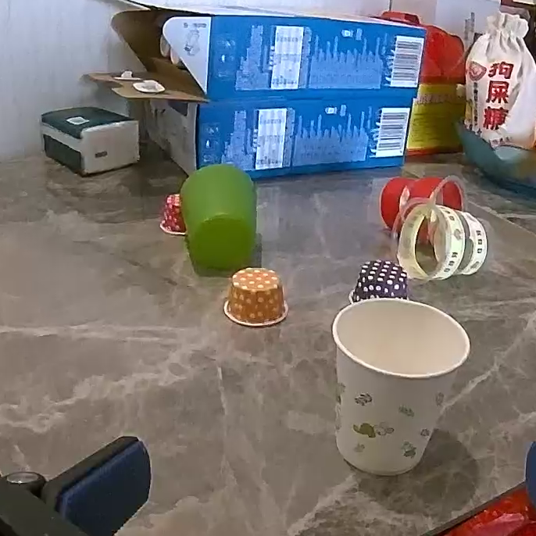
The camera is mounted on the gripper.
Identify the smaller object in real life: the green cup at (x=217, y=197) or the orange polka-dot paper cup at (x=256, y=295). Format: JSON
Answer:
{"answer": "orange polka-dot paper cup"}
For the green cup at (x=217, y=197) to reach the orange polka-dot paper cup at (x=256, y=295), which vertical direction in the image does it need to move? Format: JSON
Answer:
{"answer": "down"}
